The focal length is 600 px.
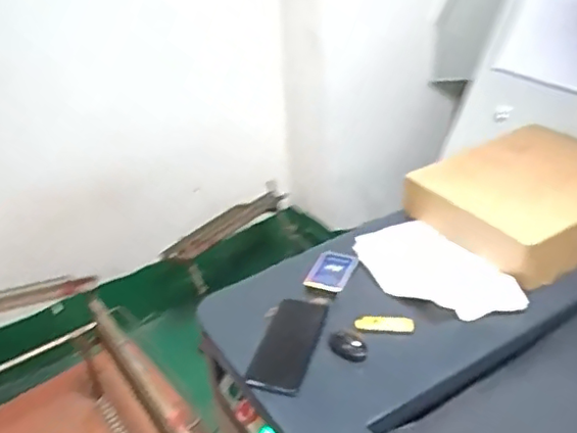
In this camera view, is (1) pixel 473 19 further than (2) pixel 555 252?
Yes

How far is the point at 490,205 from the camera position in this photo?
0.956 metres

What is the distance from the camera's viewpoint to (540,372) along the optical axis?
2.803 ft

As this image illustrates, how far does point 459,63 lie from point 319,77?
44.0 centimetres

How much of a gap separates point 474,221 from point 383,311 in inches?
8.05

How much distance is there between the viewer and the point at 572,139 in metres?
1.167

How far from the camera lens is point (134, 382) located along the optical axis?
923mm

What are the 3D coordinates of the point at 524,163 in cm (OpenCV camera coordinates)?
(40.9, -9.1, 107.6)

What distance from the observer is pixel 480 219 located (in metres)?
0.933

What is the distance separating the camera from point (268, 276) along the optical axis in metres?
1.003

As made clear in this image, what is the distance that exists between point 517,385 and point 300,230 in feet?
4.427

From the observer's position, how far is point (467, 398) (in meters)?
0.818

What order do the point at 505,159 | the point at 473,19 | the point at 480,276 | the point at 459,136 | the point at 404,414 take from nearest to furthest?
the point at 404,414 < the point at 480,276 < the point at 505,159 < the point at 459,136 < the point at 473,19

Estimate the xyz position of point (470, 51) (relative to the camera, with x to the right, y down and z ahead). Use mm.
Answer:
(560, -510, 1901)

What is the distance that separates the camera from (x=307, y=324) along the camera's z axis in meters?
0.864

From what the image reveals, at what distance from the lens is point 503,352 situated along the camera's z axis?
85.0 cm

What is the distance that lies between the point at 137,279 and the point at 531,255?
50.27 inches

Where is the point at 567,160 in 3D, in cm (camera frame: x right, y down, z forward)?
(48.8, -9.8, 108.9)

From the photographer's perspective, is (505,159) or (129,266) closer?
(505,159)

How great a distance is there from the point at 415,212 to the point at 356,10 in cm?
103.9

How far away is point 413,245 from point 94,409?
2.322 feet

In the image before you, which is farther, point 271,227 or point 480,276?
point 271,227

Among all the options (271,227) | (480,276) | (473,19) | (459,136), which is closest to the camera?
(480,276)
